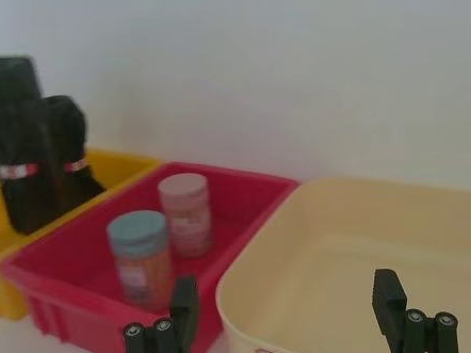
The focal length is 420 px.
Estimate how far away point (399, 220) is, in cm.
44.0
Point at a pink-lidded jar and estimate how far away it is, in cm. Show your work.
Position in the image: (183, 193)
Opposite edges: (181, 173), (191, 256)
Apparent size = √((191 − 181)² + (256 − 173)²) = 84 px
True size ≈ 8.8 cm
Depth = focal length × true size / apparent size = 420 × 8.8 / 84 = 44.0 cm
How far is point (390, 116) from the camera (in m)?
0.409
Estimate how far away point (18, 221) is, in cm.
39.0
